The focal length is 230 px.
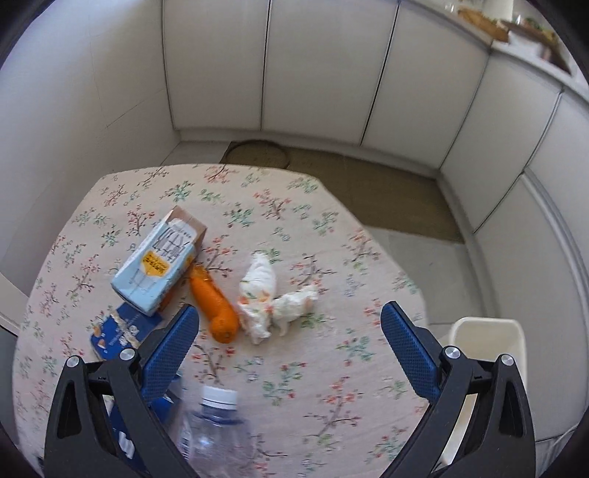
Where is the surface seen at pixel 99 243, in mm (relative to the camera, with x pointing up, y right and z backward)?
(0, -283, -249)

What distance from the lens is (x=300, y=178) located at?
367 millimetres

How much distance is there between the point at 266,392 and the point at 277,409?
0.068 feet

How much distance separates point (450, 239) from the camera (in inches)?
27.21

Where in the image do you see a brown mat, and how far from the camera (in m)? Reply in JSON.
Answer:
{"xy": [368, 184], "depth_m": 0.806}

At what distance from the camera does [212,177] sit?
0.34 meters

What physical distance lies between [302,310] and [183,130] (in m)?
0.98

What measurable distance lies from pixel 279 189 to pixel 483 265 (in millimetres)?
720

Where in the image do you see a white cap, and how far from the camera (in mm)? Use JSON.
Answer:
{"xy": [219, 398], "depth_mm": 147}

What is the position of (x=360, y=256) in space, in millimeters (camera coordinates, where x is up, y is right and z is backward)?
(-17, 96, -297)

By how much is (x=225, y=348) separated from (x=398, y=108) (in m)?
0.89

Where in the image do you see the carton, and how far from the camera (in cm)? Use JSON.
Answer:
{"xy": [158, 265], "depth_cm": 20.0}

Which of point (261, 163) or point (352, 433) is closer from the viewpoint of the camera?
point (352, 433)

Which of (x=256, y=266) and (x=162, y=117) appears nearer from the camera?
(x=256, y=266)

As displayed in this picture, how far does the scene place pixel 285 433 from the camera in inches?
6.26

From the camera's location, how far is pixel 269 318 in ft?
0.70

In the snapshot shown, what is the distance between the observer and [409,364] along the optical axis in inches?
2.88

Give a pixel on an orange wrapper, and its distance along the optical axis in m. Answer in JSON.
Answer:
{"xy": [217, 305], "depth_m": 0.207}

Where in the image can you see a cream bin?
[486, 342]

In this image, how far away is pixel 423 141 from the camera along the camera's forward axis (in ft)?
2.44

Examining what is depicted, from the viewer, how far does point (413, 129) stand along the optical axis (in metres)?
0.72
